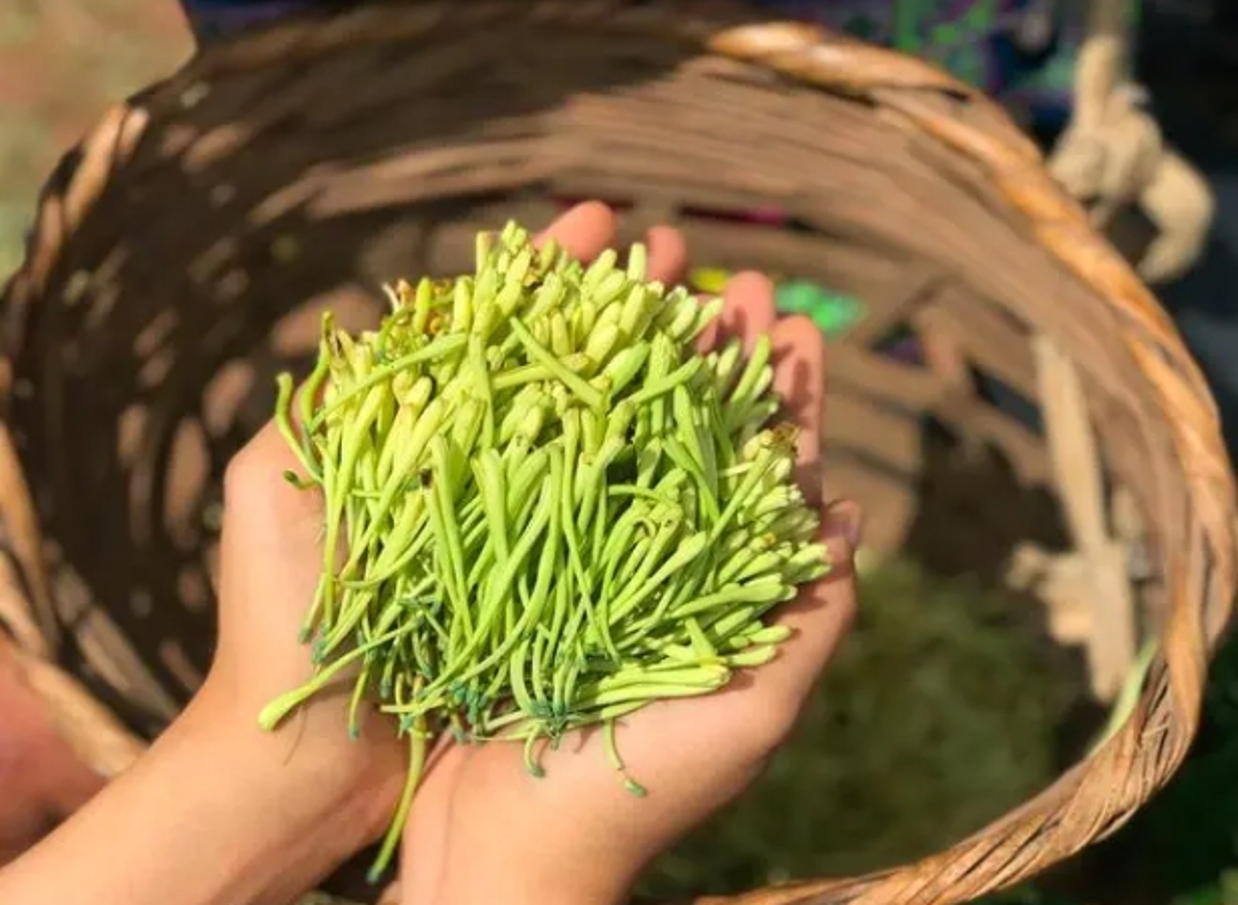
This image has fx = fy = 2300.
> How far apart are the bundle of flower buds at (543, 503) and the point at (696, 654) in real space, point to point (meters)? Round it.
Approx. 0.06 m.
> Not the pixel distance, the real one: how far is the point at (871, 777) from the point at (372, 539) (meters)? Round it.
Approx. 0.30 m.
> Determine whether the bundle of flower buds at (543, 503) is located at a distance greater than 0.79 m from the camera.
Nope.
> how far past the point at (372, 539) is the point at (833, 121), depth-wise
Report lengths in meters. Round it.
Approx. 0.19 m.
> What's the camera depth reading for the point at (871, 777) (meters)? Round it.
Approx. 0.82 m.
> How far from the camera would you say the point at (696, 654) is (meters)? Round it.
Approx. 0.59 m.
